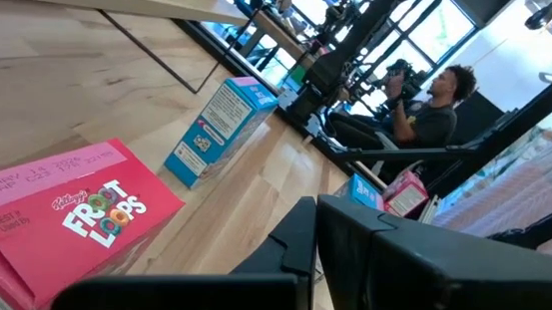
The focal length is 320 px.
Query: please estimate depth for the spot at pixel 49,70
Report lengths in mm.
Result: 342 mm
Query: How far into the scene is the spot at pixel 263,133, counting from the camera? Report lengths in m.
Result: 0.608 m
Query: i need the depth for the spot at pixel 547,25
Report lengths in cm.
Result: 337.7 cm
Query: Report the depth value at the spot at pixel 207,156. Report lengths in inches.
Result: 13.1 in
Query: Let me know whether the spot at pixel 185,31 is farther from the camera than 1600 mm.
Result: No
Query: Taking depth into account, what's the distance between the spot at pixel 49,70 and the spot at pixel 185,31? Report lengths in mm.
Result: 441 mm
